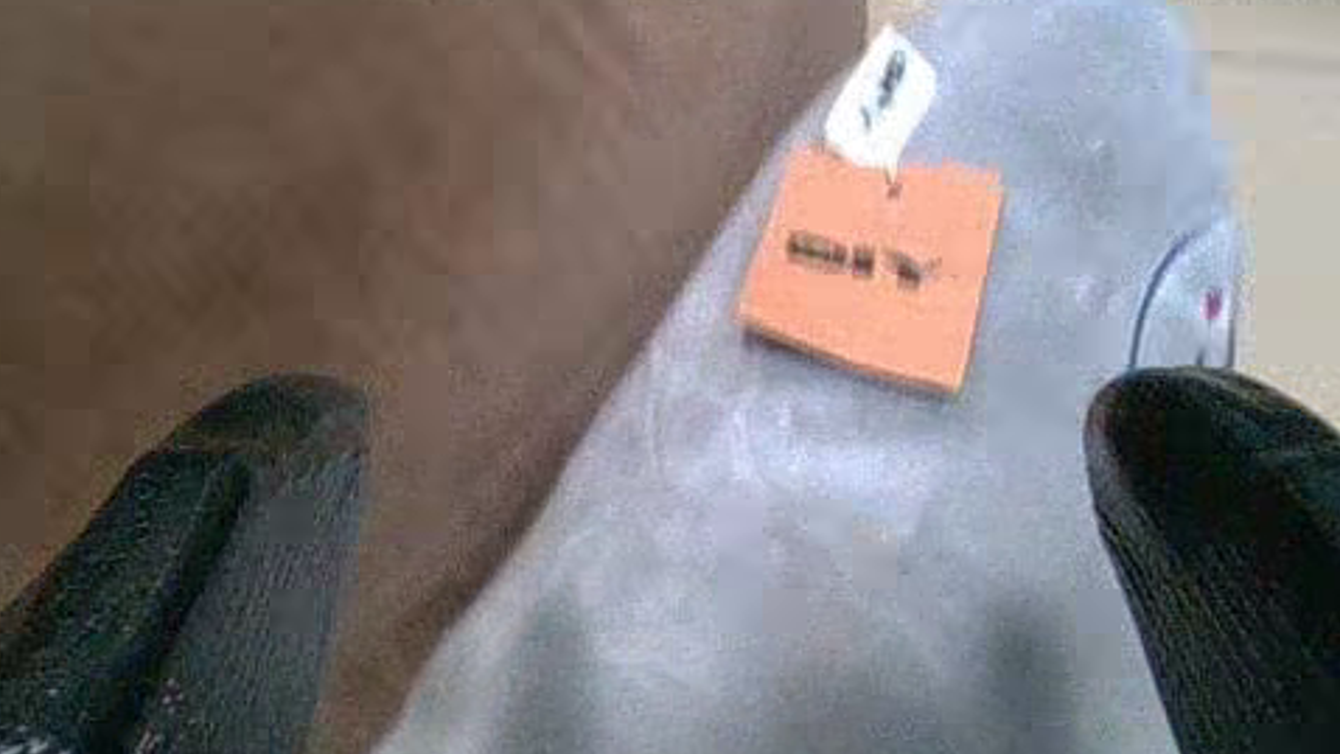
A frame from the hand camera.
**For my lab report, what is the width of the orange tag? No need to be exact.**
0.04 m

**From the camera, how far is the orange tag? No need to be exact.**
0.20 m

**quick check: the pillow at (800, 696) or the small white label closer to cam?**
the pillow

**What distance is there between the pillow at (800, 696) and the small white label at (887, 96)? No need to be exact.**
0.12 m

